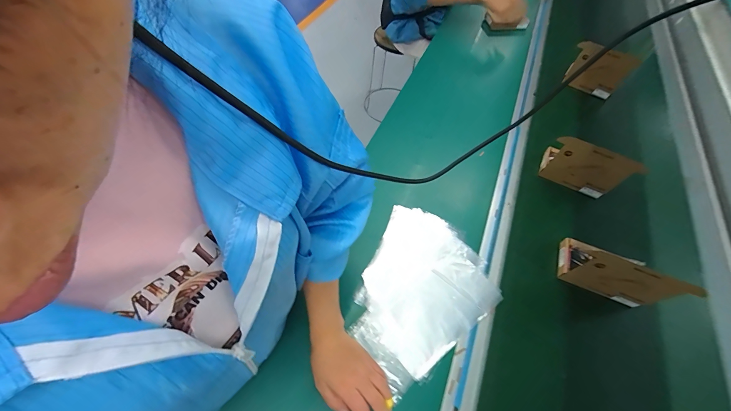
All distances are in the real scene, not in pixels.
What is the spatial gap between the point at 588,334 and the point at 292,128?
28.98 inches

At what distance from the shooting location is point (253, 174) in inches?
8.00

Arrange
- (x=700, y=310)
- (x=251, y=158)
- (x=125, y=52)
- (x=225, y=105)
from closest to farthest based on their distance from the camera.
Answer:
(x=125, y=52) < (x=225, y=105) < (x=251, y=158) < (x=700, y=310)

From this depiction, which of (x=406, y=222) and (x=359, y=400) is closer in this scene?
(x=359, y=400)

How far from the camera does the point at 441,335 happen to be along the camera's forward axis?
492 millimetres

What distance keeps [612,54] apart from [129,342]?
1.103m

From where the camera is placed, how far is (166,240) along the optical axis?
17.9 cm

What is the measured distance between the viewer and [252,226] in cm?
20.1

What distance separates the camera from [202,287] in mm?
205

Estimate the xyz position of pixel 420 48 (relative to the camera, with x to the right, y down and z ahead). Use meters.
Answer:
(0.268, -0.766, 1.508)

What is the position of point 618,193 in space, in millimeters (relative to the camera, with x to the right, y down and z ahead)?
(586, -27, 713)

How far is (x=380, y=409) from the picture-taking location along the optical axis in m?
0.408

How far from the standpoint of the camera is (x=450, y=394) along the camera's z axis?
450 mm

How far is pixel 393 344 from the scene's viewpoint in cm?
48.0

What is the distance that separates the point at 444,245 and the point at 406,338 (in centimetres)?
18.5

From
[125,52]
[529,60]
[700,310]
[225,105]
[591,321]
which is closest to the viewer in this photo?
[125,52]

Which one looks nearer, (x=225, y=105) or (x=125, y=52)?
(x=125, y=52)

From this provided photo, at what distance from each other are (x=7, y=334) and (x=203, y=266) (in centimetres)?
8.3

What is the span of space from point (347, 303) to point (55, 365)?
0.407 m

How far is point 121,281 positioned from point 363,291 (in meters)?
0.398

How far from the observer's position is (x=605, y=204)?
736 mm

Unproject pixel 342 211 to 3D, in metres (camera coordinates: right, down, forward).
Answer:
(-0.029, 0.008, 0.392)

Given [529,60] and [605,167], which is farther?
[529,60]
